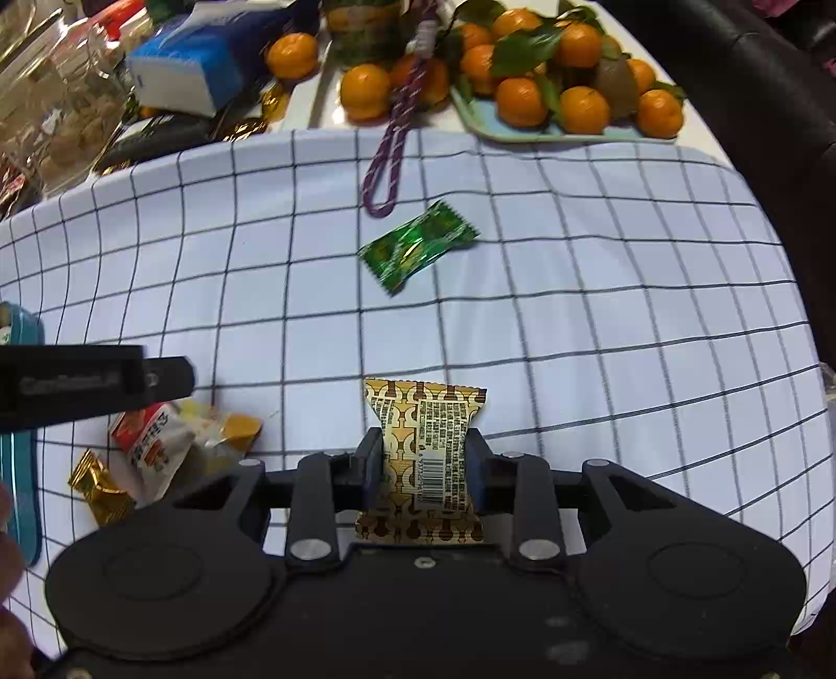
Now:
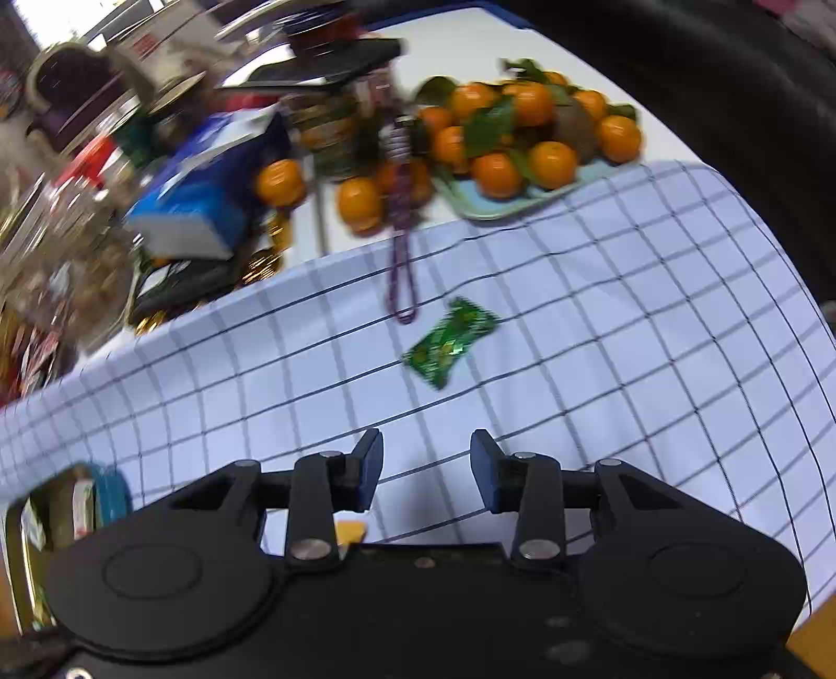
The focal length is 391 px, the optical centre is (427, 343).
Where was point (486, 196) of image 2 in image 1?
[502, 119]
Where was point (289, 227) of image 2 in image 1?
[286, 101]
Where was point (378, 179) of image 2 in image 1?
[393, 71]
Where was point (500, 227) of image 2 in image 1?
[507, 152]
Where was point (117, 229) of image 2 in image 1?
[118, 79]
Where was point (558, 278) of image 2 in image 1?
[557, 217]
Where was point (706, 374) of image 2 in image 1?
[691, 370]
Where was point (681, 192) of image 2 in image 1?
[707, 185]
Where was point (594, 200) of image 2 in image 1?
[616, 159]
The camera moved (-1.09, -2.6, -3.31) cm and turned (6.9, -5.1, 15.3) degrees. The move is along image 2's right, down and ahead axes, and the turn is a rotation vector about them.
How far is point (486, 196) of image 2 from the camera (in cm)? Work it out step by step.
In image 1: (502, 119)
Lens distortion: too large to triangulate
Depth ≈ 29.5 cm
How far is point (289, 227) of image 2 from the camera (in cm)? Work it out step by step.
In image 1: (286, 101)
Lens distortion: too large to triangulate
Depth ≈ 31.1 cm
